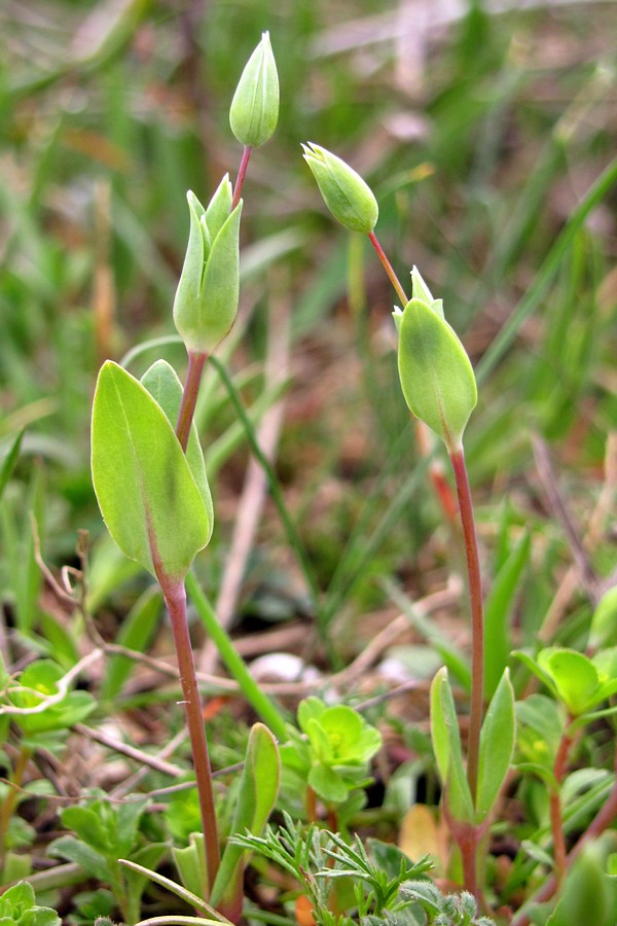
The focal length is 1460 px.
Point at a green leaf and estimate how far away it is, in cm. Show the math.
Pixel: (145, 478)
Endpoints: (106, 363), (178, 579)
Apparent span = √((178 - 106)² + (579 - 363)²) = 228 px
Actual span ≈ 2.6 cm
Depth = focal length · actual span / apparent span = 1460 · 2.6 / 228 = 16.6 cm
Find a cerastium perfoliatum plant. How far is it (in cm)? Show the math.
Pixel: (447, 417)
Endpoints: (334, 154), (478, 895)
Apparent span = √((478 - 334)² + (895 - 154)²) = 755 px
Actual span ≈ 9.0 cm
Depth = focal length · actual span / apparent span = 1460 · 9.0 / 755 = 17.4 cm
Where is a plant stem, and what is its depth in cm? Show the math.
Pixel: (475, 615)
Endpoints: (460, 449), (475, 797)
Apparent span = √((475 - 460)² + (797 - 449)²) = 348 px
Actual span ≈ 4.2 cm
Depth = focal length · actual span / apparent span = 1460 · 4.2 / 348 = 17.6 cm
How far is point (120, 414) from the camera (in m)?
0.167
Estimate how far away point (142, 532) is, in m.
0.171
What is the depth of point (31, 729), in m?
0.194
